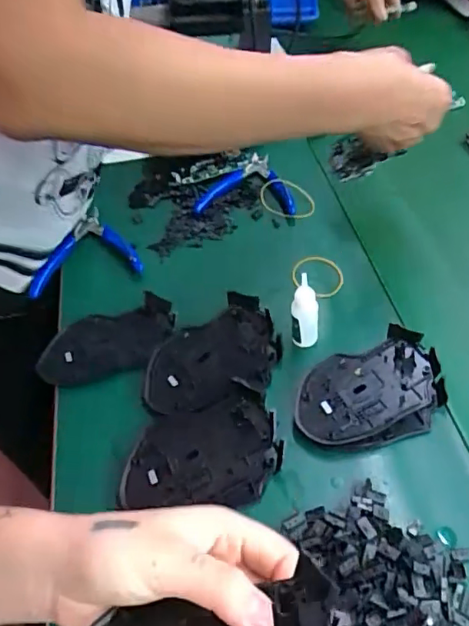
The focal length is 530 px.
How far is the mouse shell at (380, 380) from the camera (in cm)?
40.9
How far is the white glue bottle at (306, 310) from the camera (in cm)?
43.7
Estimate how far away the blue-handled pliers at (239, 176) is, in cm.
59.6
